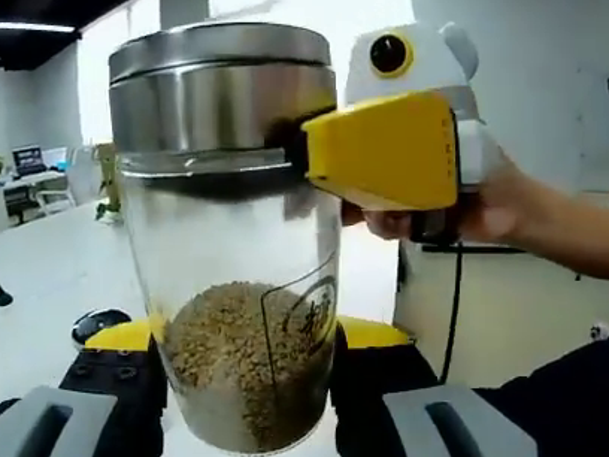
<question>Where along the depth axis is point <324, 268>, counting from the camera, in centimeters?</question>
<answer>7.7 centimeters</answer>
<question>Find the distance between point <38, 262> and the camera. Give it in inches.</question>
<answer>21.2 inches</answer>
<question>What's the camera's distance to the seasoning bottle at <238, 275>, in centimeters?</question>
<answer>6.6 centimeters</answer>
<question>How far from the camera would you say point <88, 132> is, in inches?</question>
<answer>129.2 inches</answer>
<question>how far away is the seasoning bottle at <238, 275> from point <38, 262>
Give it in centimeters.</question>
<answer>76.9 centimeters</answer>
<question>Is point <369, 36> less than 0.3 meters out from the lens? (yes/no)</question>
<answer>yes</answer>
